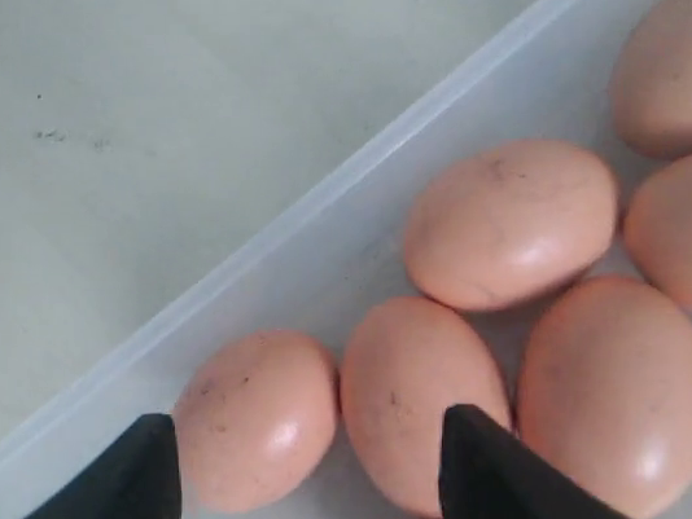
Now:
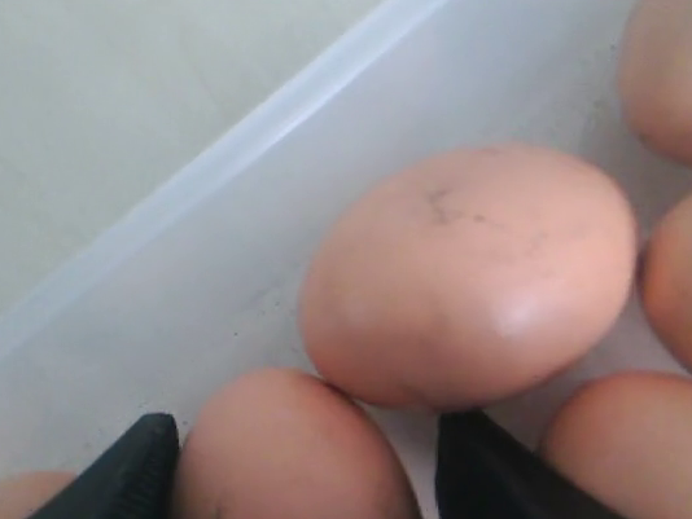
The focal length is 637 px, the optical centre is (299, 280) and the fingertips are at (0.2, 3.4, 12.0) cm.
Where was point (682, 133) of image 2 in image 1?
[645, 138]
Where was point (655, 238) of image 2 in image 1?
[631, 202]
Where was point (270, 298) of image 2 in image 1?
[371, 251]
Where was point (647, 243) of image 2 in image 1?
[626, 206]
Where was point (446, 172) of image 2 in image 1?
[500, 152]
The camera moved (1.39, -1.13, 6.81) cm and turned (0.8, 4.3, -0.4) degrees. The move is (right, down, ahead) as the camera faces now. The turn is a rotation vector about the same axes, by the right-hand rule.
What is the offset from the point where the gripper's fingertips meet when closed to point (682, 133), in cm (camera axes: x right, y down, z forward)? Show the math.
Match in image 1: (645, 138)
Lens distortion: small
Without the rotation = (645, 138) rotated by (-0.8, -4.3, 0.4) degrees = (585, 154)
Shift in x = 585 - 682 = -97 px
Pixels from centre = 585 - 299 = 286 px
Depth = (focal length · move right - pixels from centre · move ahead) / shift = (637 · 1.39 - 286 · 6.81) / (-97) = (885.43 - 1947.66) / (-97) = -1062.23 / (-97) = 11.0 cm
Right of the camera = (x - centre x) · depth / focal length = (682 - 299) · 11.0 / 637 = 6.6 cm
Down from the camera = (y - centre y) · depth / focal length = (133 - 280) · 11.0 / 637 = -2.5 cm
From the fingertips = (right, down, depth) - fingertips = (6.6, -2.5, 11.0) - (0.2, 3.4, 12.0) = (6.4, -5.9, -1.0) cm
Between the fingers? no
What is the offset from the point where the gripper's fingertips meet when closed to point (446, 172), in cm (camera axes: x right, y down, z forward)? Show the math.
Match in image 1: (500, 152)
Lens distortion: small
Without the rotation = (500, 152) rotated by (-0.8, -4.3, 0.4) degrees = (449, 165)
Shift in y = 165 - 172 = -7 px, too small to triangulate
Depth ≈ 10.0 cm
Right of the camera = (x - centre x) · depth / focal length = (446 - 299) · 10.0 / 637 = 2.3 cm
Down from the camera = (y - centre y) · depth / focal length = (172 - 280) · 10.0 / 637 = -1.7 cm
From the fingertips = (right, down, depth) - fingertips = (2.3, -1.7, 10.0) - (0.2, 3.4, 12.0) = (2.1, -5.1, -2.0) cm
Between the fingers? no
